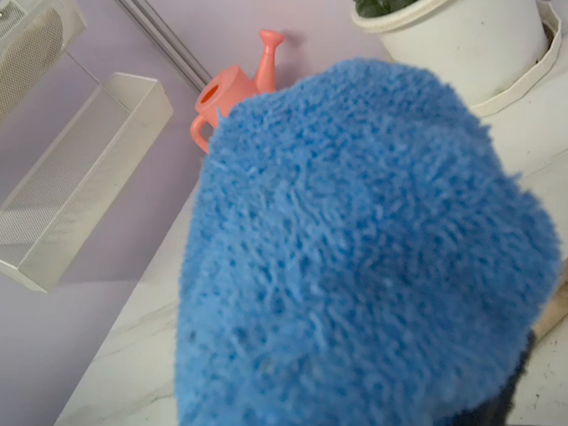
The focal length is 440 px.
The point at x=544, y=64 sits forty-three centimetres from the camera.
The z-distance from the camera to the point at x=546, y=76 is forty-four centimetres.
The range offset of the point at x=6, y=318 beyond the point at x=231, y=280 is sixty centimetres.
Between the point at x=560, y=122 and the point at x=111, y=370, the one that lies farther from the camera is the point at x=111, y=370.
